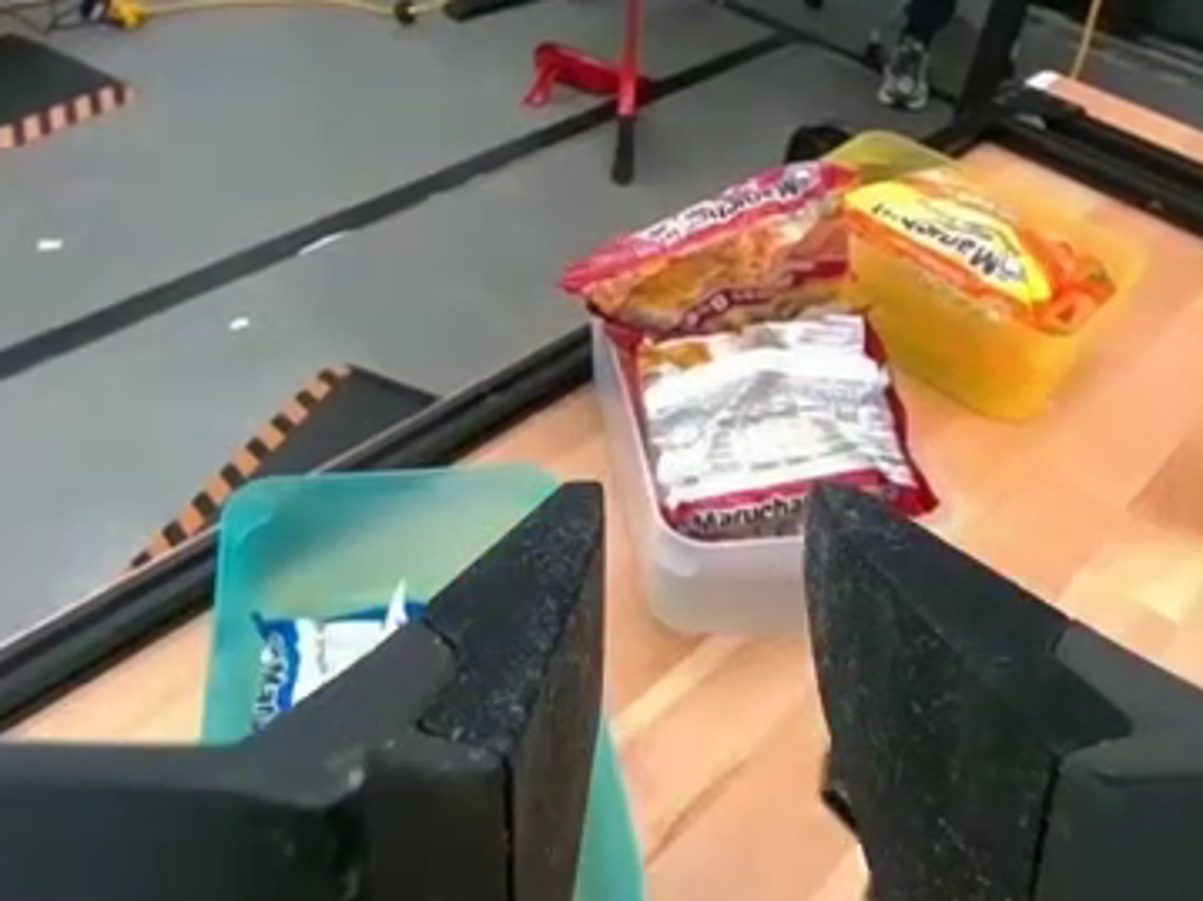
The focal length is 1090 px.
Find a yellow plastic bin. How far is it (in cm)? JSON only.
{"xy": [966, 343], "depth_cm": 56.7}
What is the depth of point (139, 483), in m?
1.527
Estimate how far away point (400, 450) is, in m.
0.499
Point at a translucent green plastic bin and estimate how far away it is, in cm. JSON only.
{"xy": [333, 534], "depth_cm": 43.0}
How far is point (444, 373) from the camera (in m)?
1.775
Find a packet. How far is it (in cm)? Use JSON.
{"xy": [742, 259], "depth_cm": 47.3}
